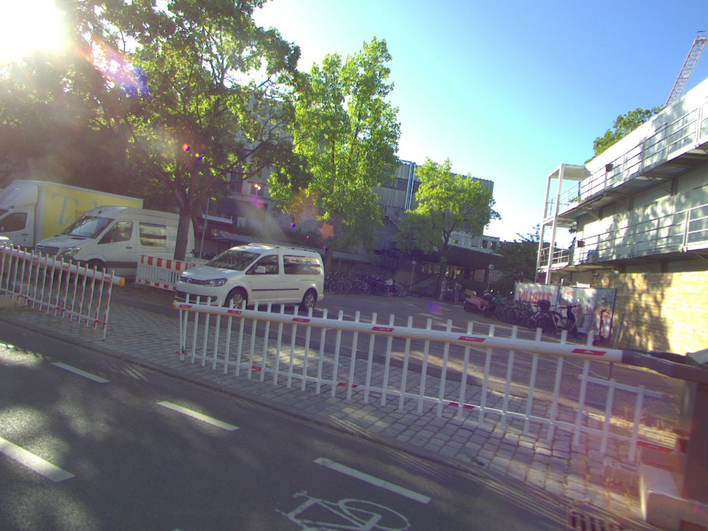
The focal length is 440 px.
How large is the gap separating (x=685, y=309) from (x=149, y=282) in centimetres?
1531

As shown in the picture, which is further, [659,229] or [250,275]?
[659,229]

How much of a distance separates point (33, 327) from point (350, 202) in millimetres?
19835

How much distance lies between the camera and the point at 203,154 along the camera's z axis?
43.0 feet

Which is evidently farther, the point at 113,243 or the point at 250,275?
the point at 113,243

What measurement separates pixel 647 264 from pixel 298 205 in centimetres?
1769

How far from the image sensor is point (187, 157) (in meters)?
15.1

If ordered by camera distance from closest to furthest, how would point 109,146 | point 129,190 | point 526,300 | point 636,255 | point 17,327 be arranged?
point 17,327
point 636,255
point 526,300
point 109,146
point 129,190

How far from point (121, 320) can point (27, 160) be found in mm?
16252

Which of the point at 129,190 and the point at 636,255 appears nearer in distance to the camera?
the point at 636,255

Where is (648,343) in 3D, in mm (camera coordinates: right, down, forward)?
(8987, 2305, 13178)

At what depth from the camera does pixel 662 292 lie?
12.8 m

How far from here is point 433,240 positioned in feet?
110

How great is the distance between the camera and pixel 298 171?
1432cm

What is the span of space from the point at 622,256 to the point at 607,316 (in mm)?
2163

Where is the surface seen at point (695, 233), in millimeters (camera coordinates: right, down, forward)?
(10610, -955, 13477)

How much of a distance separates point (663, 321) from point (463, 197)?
2336cm

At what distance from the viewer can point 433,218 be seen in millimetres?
36666

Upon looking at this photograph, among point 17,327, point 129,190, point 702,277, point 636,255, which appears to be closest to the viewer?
point 17,327

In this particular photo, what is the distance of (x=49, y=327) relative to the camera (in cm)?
772

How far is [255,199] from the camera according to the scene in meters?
52.4

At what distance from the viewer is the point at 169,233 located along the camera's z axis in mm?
16357

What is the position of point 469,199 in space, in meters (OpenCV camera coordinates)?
(9.05, -4.98, 34.29)
